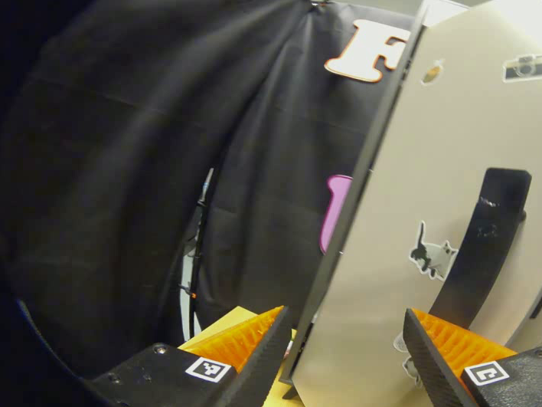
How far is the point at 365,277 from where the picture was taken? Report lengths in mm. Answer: around 248 millimeters
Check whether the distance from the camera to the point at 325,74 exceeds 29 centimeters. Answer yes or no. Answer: yes
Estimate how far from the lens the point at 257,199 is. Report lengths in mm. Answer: around 741 millimeters
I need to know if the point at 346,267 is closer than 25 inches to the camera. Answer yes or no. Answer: yes
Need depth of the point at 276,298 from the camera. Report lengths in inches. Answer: around 30.3 inches
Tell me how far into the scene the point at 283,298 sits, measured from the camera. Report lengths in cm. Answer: around 76.0 centimeters
